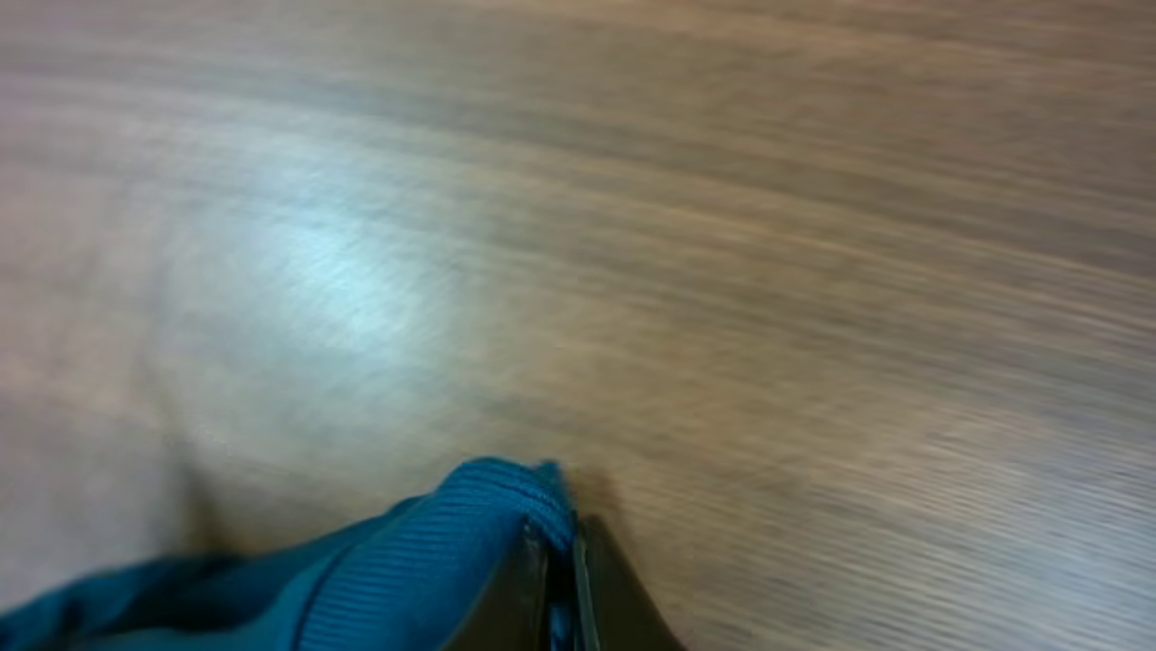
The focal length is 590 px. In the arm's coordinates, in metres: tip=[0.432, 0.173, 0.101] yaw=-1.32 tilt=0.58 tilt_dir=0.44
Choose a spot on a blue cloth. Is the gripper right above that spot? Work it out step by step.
Blue cloth: pixel (167, 595)
Where the gripper would land: (613, 468)
Offset right in the picture ≈ -0.168 m
Offset up in the picture ≈ -0.050 m
Picture right, in the arm's axes = (cos(yaw), sin(yaw)) = (cos(-1.32), sin(-1.32)) = (0.248, -0.969)
Picture up, in the arm's axes = (-sin(yaw), cos(yaw)) = (0.969, 0.248)
Move = offset right * picture right + offset up * picture up = -0.168 * (0.248, -0.969) + (-0.050) * (0.969, 0.248) = (-0.090, 0.150) m
New position = tip + move = (0.432, 0.173) + (-0.090, 0.150) = (0.342, 0.323) m
Length of the move = sqrt((-0.090)^2 + 0.150^2) = 0.175 m
Lined up (within 0.02 m)? 0.175 >= 0.02, so no
